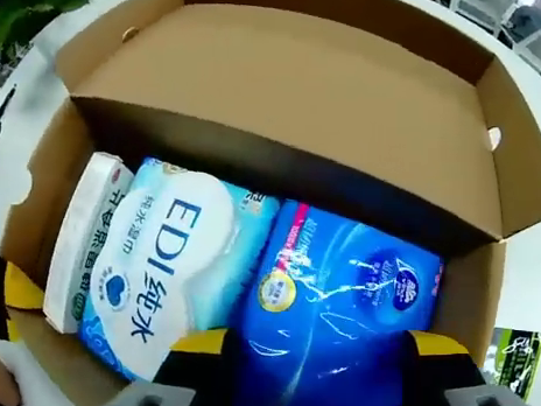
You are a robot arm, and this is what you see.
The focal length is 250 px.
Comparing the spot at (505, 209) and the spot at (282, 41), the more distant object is the spot at (282, 41).
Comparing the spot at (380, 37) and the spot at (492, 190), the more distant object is the spot at (380, 37).
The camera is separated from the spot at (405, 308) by 10 cm.
